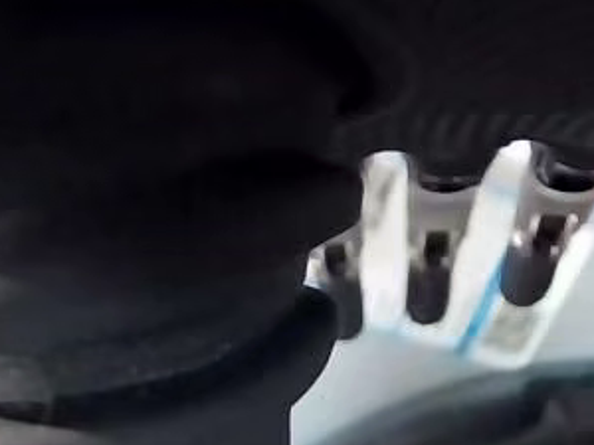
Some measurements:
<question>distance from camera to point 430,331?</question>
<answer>About 24.0 centimeters.</answer>
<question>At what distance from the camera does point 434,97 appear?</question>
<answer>About 8.0 centimeters.</answer>
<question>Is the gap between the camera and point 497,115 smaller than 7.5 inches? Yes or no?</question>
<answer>Yes.</answer>
